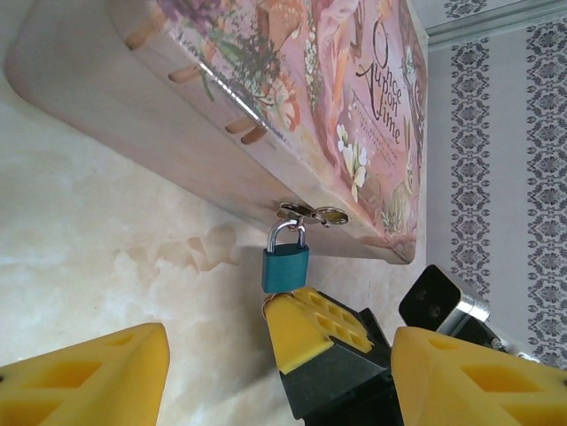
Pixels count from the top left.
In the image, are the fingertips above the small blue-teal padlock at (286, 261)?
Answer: no
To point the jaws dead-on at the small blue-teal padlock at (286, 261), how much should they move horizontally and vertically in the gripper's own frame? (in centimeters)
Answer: right 0.3, then down 2.9
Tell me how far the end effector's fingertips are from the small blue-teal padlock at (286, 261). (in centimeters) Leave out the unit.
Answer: 8.9
